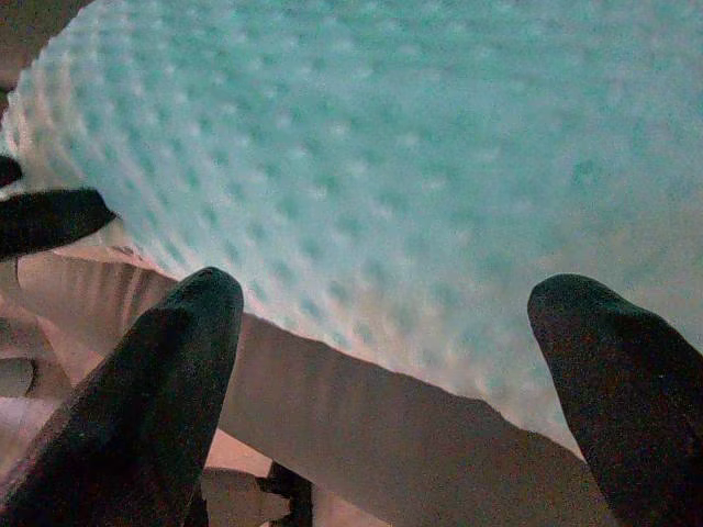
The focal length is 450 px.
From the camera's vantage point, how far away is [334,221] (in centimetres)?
14.2

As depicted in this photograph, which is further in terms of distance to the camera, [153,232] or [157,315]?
[153,232]

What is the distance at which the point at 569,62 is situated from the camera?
0.13 meters

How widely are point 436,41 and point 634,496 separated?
5.27 inches

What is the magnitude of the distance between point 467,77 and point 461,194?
0.04 m

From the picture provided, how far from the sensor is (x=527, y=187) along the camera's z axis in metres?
0.13

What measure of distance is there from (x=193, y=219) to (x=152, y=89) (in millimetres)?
55

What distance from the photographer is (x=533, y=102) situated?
0.430 ft

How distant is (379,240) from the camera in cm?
13.7

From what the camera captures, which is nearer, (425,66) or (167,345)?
(167,345)

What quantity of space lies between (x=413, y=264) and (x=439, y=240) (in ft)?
0.04

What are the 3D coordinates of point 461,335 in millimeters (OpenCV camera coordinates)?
(34, 23, 134)

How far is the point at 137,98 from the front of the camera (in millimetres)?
175

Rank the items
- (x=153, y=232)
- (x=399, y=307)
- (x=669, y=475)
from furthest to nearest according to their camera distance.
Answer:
(x=153, y=232), (x=399, y=307), (x=669, y=475)

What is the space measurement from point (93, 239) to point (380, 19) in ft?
0.53

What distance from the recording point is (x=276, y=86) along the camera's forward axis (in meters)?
0.15

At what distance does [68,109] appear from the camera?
19.2cm

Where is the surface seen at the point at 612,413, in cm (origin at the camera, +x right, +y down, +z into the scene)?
(4.4, 2.6, 7.4)

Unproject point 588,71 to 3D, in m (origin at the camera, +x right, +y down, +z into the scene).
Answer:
(0.071, -0.056, 0.132)

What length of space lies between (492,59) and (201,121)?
4.00 inches

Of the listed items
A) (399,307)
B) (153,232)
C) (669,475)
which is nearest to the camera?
(669,475)

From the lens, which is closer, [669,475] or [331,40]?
[669,475]

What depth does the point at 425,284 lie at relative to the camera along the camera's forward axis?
0.441 feet
